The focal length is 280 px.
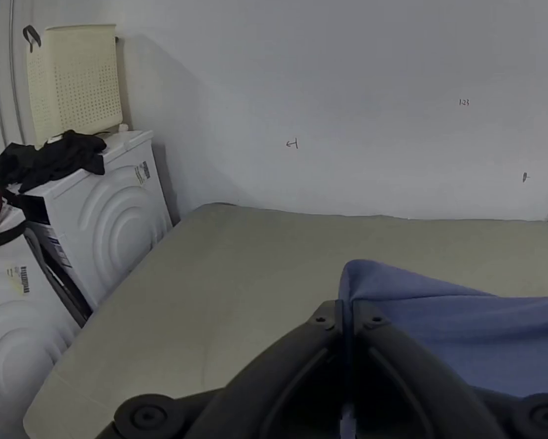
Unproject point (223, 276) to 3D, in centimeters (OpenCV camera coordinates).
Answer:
(-15.6, 17.1, 84.4)

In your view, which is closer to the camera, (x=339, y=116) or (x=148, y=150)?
(x=339, y=116)

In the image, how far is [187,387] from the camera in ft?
1.801

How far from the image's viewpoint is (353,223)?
101.2 centimetres

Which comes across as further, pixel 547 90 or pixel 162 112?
pixel 162 112

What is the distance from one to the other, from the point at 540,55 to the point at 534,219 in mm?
733

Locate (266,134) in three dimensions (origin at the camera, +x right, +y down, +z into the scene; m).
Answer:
(-0.036, -0.330, 1.066)

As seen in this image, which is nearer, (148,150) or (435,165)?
(435,165)

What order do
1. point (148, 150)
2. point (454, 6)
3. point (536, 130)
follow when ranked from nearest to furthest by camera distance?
point (454, 6), point (536, 130), point (148, 150)

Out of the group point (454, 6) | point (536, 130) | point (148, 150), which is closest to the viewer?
point (454, 6)

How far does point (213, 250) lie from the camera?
0.953 metres

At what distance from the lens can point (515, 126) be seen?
28.50 inches

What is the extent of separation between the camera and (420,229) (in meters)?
0.925

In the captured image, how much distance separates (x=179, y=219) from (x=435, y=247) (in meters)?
1.220

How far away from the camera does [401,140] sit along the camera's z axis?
91.1cm

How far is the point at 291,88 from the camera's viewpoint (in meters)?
0.942

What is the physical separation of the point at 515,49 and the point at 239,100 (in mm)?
1071

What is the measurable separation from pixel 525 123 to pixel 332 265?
90.4 centimetres

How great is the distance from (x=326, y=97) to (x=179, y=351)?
2.982 feet

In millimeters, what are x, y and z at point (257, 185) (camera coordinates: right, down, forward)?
(-71, -144, 1201)

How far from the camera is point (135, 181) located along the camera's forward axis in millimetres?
1053

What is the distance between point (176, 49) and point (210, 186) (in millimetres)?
621

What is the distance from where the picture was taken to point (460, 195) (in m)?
0.942
